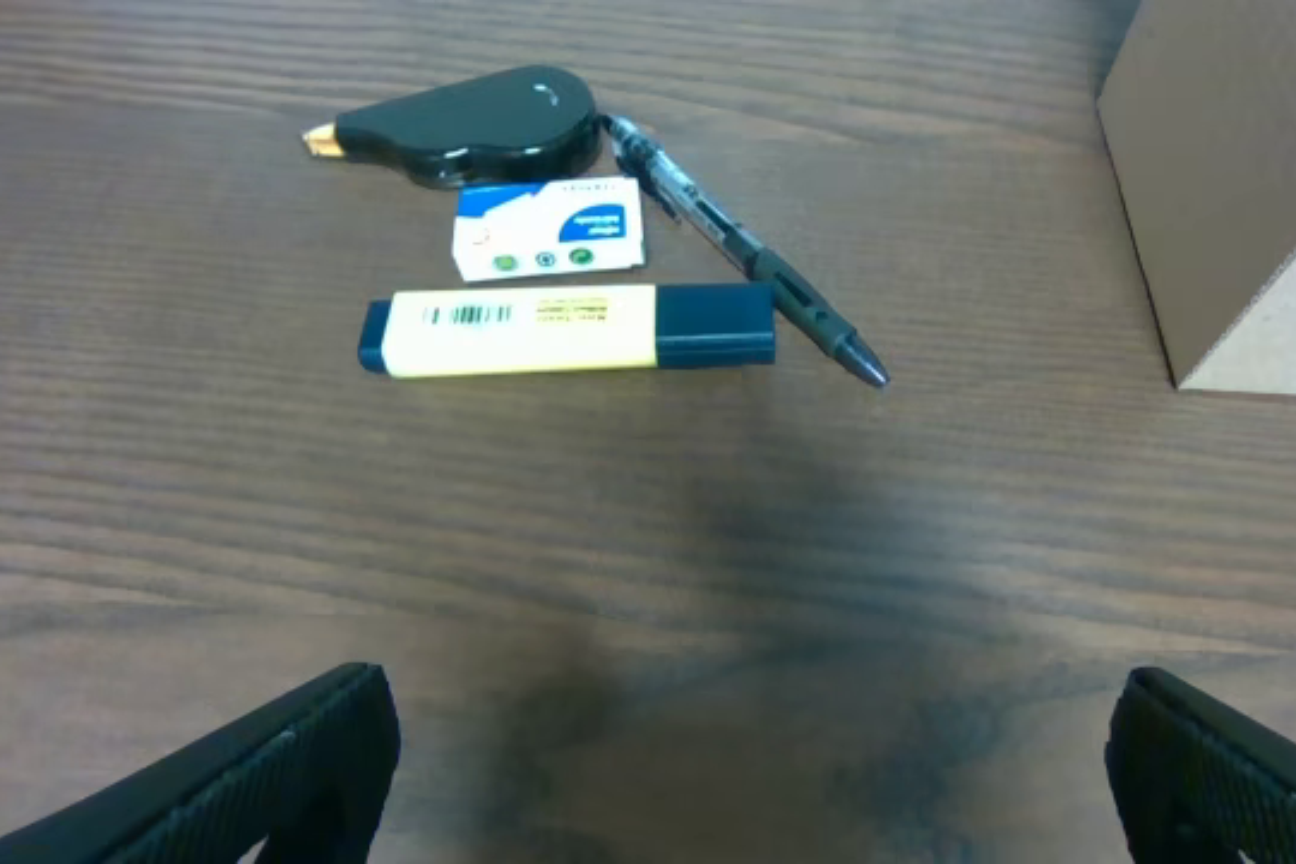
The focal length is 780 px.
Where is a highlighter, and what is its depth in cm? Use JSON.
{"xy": [498, 332], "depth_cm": 21.5}
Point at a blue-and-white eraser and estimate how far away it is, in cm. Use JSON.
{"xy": [536, 229], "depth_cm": 23.3}
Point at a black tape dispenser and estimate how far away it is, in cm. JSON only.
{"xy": [498, 128], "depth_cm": 25.3}
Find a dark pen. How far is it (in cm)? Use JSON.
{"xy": [642, 157], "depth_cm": 26.0}
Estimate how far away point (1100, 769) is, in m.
0.175
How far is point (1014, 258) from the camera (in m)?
0.254
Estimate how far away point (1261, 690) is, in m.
0.185
